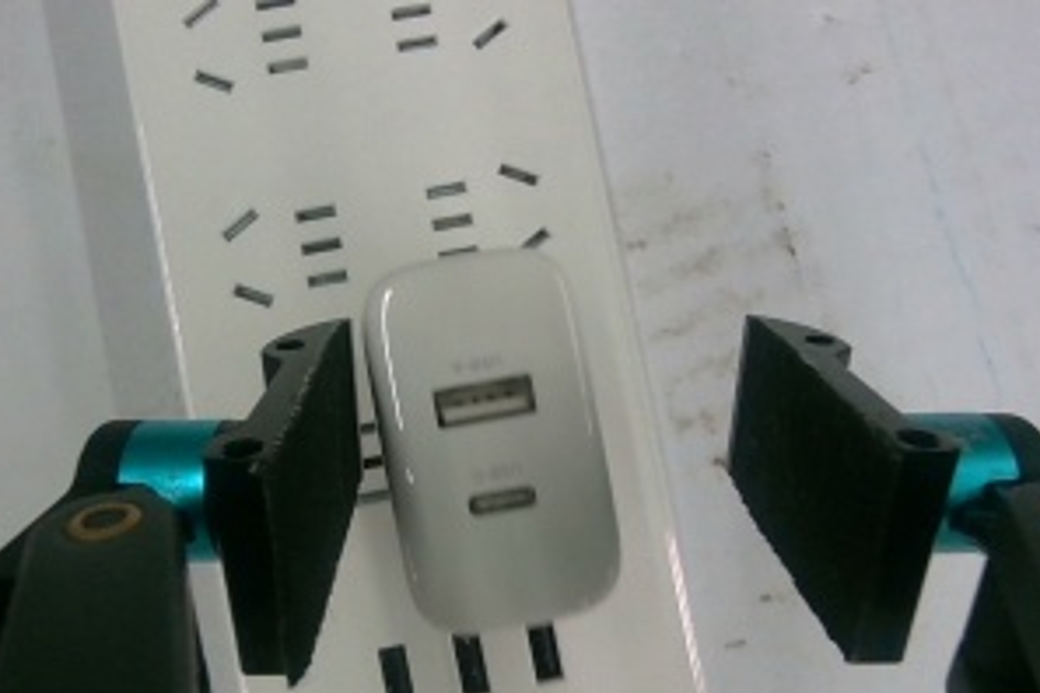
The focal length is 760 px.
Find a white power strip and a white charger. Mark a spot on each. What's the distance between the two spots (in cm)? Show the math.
White power strip: at (323, 141), depth ≈ 14.5 cm
White charger: at (477, 372), depth ≈ 12.6 cm
Gap across the image ≈ 5.4 cm
Depth gap = 14.5 - 12.6 = 1.9 cm
Distance = √(gap across the image² + depth gap²) = √(5.4² + 1.9²) = 5.7 cm
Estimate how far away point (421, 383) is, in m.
0.123
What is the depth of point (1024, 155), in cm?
18.2
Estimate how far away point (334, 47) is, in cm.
14.6
